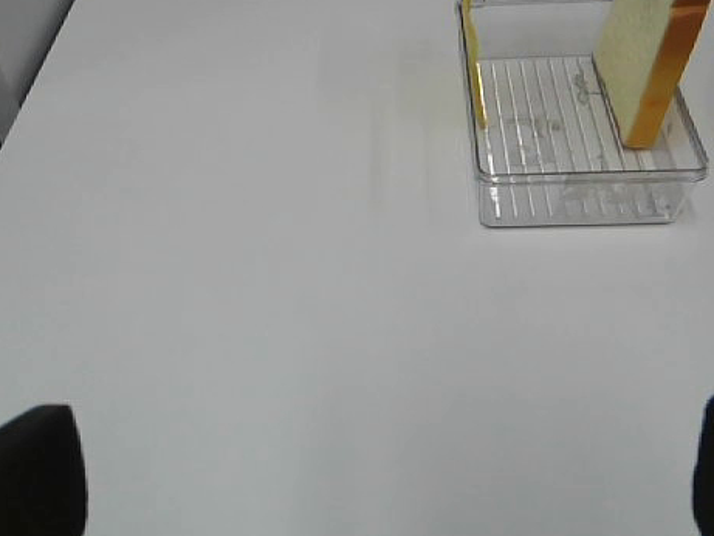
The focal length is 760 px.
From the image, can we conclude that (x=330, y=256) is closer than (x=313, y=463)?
No

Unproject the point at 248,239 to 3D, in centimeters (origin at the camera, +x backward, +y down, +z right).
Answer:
(-47.6, -1.8, -6.7)

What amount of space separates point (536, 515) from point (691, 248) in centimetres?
19.9

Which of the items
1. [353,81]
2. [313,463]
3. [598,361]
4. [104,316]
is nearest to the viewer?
[313,463]

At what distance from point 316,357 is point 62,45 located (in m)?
0.36

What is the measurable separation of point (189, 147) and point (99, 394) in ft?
0.63

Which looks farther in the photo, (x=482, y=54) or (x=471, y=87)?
(x=482, y=54)

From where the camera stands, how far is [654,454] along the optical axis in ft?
1.23

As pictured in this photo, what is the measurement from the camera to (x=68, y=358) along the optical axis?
0.43 metres

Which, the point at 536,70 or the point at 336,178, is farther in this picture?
the point at 536,70

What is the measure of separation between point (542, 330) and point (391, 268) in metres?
0.10

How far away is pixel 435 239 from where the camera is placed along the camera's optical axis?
469mm

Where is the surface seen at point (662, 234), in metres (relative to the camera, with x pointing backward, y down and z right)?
(-0.464, -0.020, 0.187)

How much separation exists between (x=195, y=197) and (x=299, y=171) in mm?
70

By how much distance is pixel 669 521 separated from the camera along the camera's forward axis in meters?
0.35

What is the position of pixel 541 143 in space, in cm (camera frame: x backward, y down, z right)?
(-52.2, -8.6, 12.7)

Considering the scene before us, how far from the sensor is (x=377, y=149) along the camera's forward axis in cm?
52.3

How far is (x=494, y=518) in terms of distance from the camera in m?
0.36

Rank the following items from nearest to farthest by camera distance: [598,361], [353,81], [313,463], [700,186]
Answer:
[313,463] < [598,361] < [700,186] < [353,81]

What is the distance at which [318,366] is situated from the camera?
1.362 feet

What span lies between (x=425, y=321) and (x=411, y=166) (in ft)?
0.42

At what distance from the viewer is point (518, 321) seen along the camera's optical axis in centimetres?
42.7

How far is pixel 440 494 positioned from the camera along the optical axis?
0.37 meters
